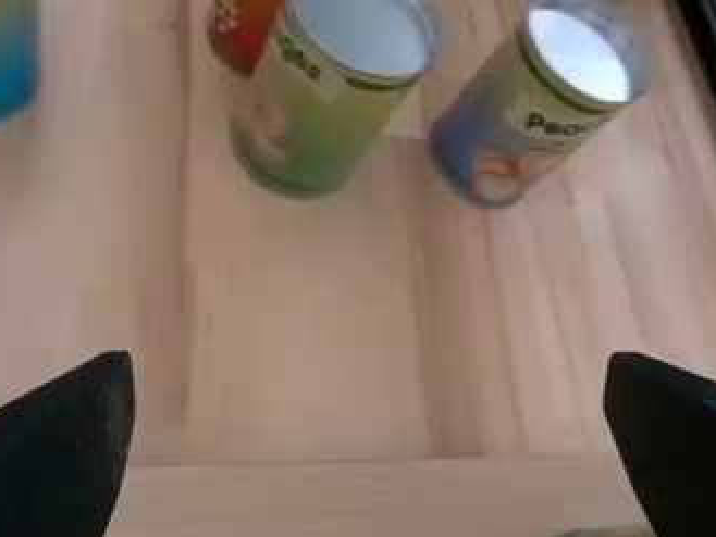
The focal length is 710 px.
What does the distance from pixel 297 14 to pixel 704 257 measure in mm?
316

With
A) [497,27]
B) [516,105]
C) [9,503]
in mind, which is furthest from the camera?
[497,27]

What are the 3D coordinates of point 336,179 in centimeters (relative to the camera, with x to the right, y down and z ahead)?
(-1.1, -4.4, 34.6)

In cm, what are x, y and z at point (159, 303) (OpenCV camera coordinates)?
(-8.7, 1.5, 30.3)

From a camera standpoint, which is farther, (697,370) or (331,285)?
(697,370)

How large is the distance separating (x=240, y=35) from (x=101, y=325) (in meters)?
0.16

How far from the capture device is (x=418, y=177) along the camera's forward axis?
391mm

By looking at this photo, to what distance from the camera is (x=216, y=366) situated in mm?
302

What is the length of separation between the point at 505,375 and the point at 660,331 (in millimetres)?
114

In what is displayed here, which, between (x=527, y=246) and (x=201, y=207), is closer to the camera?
(x=201, y=207)

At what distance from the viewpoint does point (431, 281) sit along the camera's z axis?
365 mm

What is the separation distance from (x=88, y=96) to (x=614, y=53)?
0.839 feet

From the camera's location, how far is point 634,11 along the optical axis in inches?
21.36

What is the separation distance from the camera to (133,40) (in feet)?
1.17

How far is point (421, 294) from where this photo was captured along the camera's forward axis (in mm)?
359

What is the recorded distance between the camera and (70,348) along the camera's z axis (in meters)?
0.28

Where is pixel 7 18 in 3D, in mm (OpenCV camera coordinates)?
(-134, -95, 259)

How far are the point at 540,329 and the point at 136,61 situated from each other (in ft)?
0.82

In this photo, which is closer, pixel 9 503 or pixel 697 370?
pixel 9 503

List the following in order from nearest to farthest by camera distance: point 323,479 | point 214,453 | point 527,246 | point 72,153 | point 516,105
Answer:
point 323,479
point 214,453
point 72,153
point 516,105
point 527,246

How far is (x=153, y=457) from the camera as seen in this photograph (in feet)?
0.91

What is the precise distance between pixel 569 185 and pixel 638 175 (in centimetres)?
6.2

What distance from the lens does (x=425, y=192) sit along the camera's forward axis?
38.8 cm
